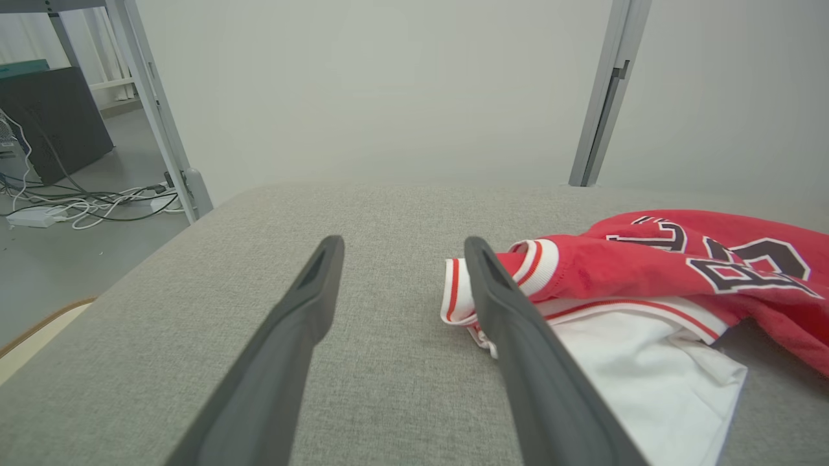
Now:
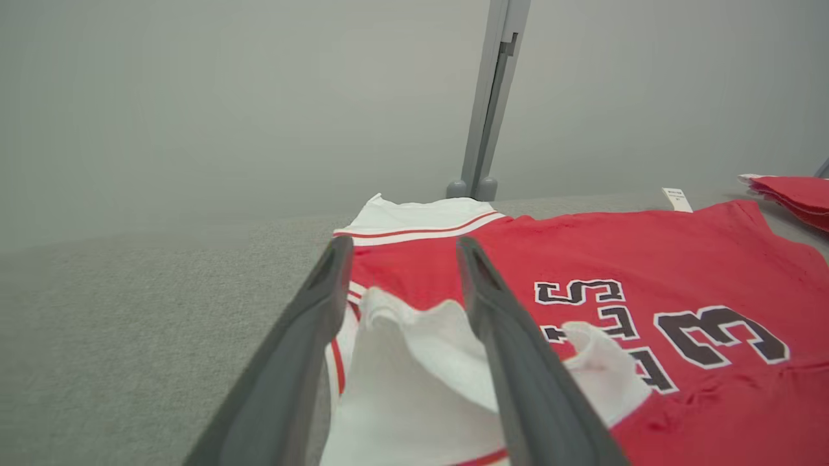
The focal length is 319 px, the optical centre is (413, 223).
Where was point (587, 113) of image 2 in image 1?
[700, 130]
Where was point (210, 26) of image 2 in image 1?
[397, 60]
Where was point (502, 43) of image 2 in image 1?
[615, 68]
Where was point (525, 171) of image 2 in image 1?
[633, 182]
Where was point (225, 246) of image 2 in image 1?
[405, 185]
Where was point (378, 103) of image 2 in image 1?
[504, 115]
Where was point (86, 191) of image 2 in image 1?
[298, 166]
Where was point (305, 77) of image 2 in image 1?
[452, 95]
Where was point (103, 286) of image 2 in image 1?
[345, 194]
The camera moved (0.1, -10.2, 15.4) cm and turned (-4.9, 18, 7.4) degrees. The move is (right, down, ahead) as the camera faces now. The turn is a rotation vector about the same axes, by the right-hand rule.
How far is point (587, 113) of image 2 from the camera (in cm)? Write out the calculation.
In image 1: (700, 130)
Lens distortion: too large to triangulate
Depth ≈ 62.1 cm
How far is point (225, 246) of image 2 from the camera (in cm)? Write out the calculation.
In image 1: (405, 185)
Lens distortion: small
Without the rotation = (405, 185) rotated by (4.9, -18, -7.4) degrees = (293, 162)
Shift in y = 162 - 246 = -84 px
Pixels from centre = 162 - 223 = -61 px
Depth = (focal length · move down - pixels from centre · move ahead) / shift = (319 · (-10.2) - (-61) · 15.4) / (-84) = (-3253.8 - (-939.4)) / (-84) = -2314.4 / (-84) = 27.6 cm
